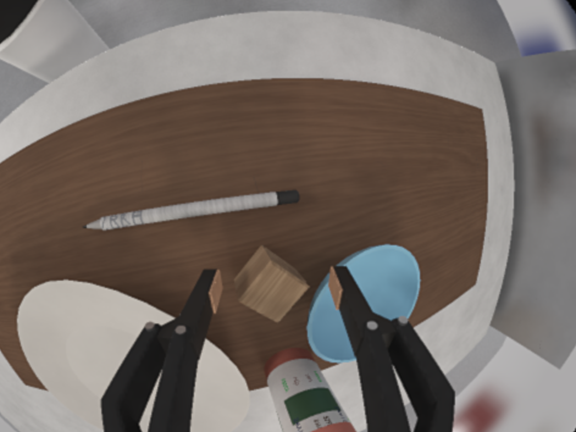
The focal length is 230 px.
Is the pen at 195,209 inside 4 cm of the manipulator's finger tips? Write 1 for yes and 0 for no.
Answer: 0
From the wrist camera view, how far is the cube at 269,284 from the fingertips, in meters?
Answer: About 0.006 m.
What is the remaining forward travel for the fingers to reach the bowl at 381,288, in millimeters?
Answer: Approximately 37 mm.
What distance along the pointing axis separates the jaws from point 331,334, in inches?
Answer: 0.6 in along the approach axis.
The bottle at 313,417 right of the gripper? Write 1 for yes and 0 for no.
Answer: 1
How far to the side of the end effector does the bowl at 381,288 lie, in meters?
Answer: Maybe 0.095 m to the right.
